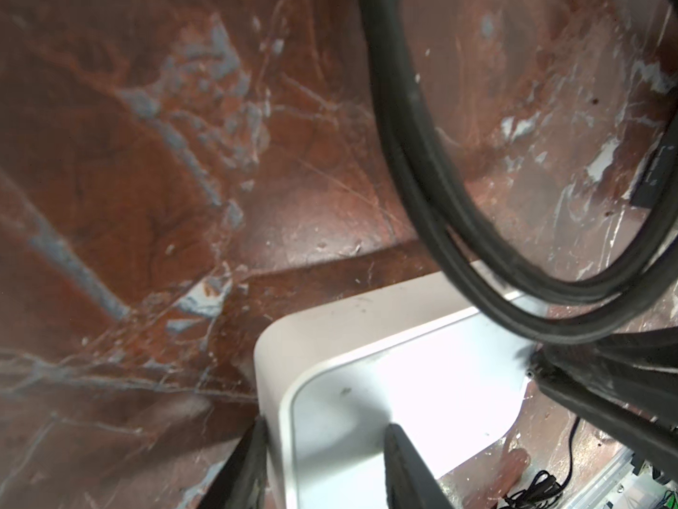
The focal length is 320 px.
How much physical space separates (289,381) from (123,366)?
0.04 metres

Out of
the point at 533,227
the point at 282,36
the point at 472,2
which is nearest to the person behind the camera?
the point at 282,36

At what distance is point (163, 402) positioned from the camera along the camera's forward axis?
81 mm

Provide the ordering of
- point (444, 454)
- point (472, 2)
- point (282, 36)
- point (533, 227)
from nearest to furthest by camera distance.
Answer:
point (282, 36), point (472, 2), point (444, 454), point (533, 227)

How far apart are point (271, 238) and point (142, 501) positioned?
0.08 m

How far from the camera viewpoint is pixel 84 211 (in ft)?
0.20

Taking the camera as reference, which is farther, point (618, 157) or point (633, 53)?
point (618, 157)

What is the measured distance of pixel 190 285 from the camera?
7.5 centimetres

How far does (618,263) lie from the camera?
0.10 m

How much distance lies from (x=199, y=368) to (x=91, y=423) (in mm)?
26

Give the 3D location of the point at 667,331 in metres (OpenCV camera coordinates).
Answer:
(0.118, 0.026, 0.119)

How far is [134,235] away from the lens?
0.217ft

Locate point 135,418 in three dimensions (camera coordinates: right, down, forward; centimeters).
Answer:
(-5.2, 3.9, 7.9)

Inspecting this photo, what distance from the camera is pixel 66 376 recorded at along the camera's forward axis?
0.224 ft

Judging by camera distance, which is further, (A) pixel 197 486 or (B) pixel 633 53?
(B) pixel 633 53

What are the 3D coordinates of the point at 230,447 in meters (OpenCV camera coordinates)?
(-0.034, 0.056, 0.097)

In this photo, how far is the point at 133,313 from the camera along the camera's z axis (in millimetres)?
71

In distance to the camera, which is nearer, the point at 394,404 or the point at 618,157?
the point at 394,404

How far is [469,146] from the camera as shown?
0.11 metres

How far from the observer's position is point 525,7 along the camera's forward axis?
0.325ft

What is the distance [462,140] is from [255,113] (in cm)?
6.6

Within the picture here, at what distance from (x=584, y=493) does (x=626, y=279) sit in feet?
1.27

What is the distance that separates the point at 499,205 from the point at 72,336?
0.443ft
